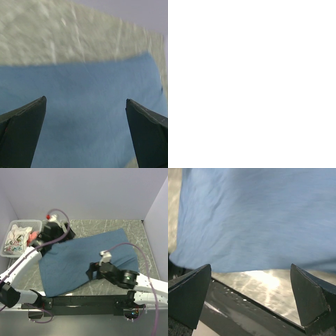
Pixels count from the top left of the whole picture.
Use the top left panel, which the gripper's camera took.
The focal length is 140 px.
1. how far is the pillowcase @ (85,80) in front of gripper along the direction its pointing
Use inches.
9.3
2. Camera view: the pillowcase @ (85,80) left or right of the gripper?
left
